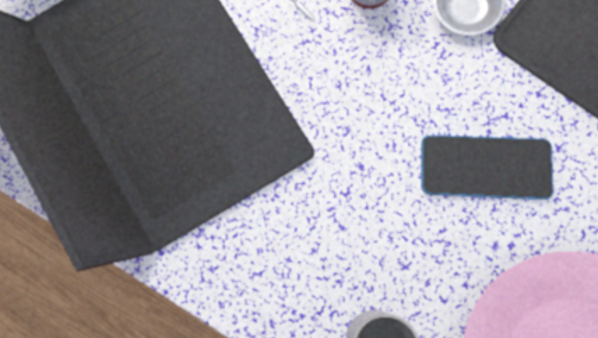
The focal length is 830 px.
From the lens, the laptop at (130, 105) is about nine hundred seventy-three millimetres away.
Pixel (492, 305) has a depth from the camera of nine hundred forty-four millimetres.
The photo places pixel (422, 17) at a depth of one thousand two millimetres.
